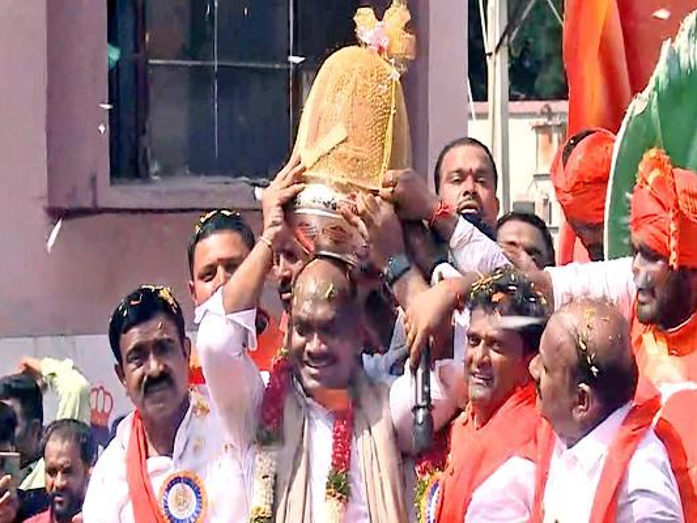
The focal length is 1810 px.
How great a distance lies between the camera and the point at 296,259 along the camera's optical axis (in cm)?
412

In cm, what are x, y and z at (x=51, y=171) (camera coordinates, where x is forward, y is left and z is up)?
(711, 116, 35)

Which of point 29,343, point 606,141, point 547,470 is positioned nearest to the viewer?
point 547,470

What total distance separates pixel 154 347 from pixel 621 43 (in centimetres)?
173

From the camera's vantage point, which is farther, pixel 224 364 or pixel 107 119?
pixel 107 119

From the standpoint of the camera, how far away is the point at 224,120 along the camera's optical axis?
24.7ft

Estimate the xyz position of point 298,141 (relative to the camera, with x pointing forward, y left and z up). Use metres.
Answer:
(4.08, 0.11, 0.27)

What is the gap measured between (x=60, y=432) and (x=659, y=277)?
1936 millimetres

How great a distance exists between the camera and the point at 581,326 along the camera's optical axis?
11.5 ft

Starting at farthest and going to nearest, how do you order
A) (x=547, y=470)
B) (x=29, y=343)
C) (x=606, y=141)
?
(x=29, y=343)
(x=606, y=141)
(x=547, y=470)

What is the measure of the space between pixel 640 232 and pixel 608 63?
50.4 inches

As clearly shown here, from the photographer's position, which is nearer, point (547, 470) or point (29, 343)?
point (547, 470)

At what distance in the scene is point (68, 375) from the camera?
21.8 ft

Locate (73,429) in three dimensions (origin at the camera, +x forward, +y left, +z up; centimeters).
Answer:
(511, 77, -47)

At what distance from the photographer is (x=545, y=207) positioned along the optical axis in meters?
17.4

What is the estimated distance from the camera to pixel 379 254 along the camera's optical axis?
13.1 ft

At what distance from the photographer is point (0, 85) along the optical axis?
23.0 feet

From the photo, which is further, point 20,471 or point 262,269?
point 20,471

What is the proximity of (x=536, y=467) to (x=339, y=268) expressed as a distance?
0.64 m

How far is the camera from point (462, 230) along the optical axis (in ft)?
13.5

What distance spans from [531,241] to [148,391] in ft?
4.87

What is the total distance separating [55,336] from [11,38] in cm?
118

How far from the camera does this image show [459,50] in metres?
7.90
